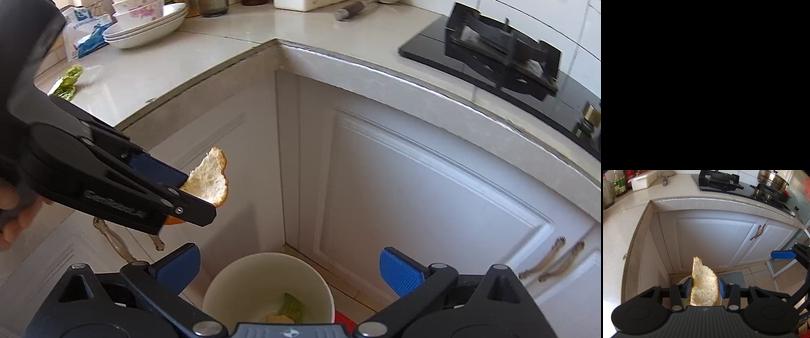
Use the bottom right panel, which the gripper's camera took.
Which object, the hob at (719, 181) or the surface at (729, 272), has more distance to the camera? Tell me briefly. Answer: The surface at (729, 272) is the more distant one.
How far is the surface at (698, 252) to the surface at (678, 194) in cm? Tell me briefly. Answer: Just about 42.1 cm.
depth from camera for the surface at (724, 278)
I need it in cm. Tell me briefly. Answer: Roughly 103.1 cm from the viewpoint.
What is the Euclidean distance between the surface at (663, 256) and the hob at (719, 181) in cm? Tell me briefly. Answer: 57.8 cm
